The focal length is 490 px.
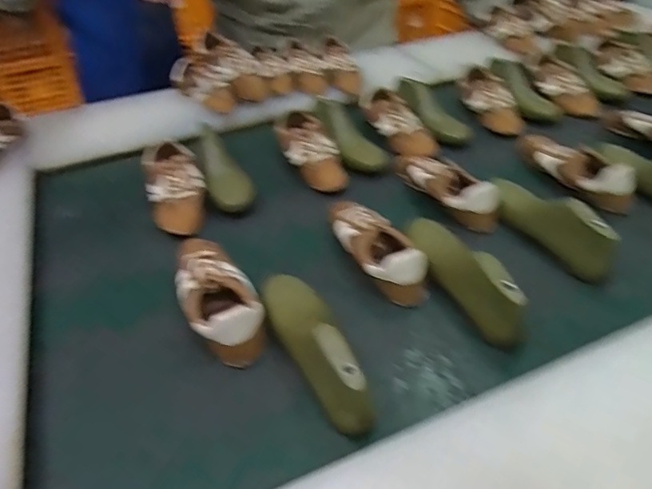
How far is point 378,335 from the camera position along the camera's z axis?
0.75 m

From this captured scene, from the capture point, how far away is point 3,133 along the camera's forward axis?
101.1 cm

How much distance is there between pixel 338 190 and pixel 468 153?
1.211ft

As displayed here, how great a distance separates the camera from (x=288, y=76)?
1.21m

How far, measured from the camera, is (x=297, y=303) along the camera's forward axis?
678mm

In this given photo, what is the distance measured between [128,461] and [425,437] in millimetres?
343

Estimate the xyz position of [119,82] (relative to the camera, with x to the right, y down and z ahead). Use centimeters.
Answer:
(-57.9, -45.3, 136.2)

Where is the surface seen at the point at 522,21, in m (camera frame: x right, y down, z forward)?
(0.593, -0.676, 1.470)

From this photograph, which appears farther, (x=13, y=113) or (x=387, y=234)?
(x=13, y=113)

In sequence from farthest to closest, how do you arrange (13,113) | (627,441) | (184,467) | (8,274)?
(13,113) → (8,274) → (184,467) → (627,441)

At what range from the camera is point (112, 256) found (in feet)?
2.69

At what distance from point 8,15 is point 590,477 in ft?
9.47

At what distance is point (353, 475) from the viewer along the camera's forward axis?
0.50 metres

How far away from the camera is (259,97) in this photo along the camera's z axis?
1243 millimetres

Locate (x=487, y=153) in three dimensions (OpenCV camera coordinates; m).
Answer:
(0.376, -0.214, 1.135)

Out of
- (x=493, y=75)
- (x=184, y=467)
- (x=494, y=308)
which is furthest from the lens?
(x=493, y=75)

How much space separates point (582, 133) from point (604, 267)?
52.8 cm

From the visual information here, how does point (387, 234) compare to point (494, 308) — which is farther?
point (387, 234)

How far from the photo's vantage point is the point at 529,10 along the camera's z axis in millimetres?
1464

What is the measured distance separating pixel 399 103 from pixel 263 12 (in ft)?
1.71

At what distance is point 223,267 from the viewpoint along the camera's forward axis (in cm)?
76.4

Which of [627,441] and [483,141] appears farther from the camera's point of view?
[483,141]

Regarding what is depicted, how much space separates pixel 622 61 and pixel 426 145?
0.69 m
